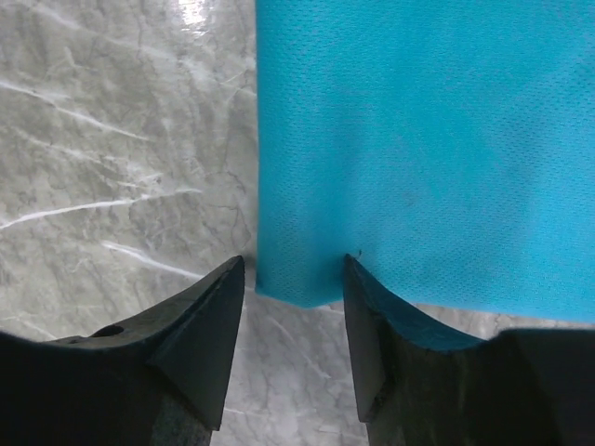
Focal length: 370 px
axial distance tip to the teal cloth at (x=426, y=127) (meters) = 0.027
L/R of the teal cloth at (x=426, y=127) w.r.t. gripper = right
